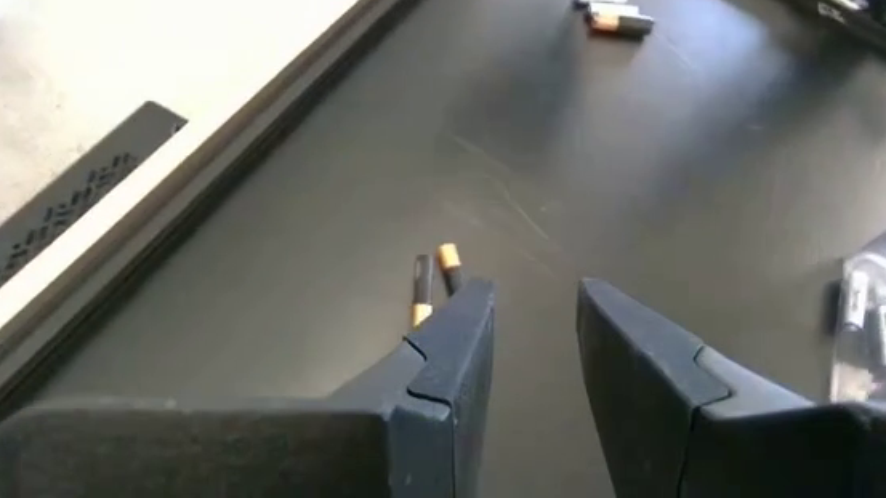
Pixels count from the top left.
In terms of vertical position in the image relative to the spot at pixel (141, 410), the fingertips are further up.
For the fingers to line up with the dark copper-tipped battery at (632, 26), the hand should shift 10.7 cm to the right.
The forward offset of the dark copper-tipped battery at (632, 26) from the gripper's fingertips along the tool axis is 35.7 cm.
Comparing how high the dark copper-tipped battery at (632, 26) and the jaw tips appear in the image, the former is higher.
